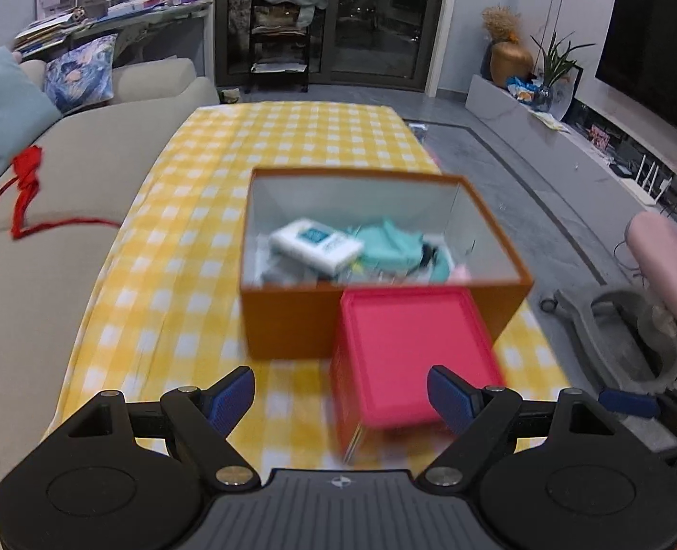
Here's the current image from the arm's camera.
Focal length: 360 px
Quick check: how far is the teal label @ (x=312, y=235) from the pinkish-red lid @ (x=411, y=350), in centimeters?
My estimate is 22.2 centimeters.
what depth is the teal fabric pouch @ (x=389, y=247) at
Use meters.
About 0.465 meters.
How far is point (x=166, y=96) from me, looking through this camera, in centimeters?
Around 104.3 centimeters.
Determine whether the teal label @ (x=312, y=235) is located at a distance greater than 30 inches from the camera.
No
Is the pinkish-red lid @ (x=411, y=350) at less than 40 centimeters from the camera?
Yes
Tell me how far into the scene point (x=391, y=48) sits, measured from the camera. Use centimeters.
That's 240.5 centimeters.
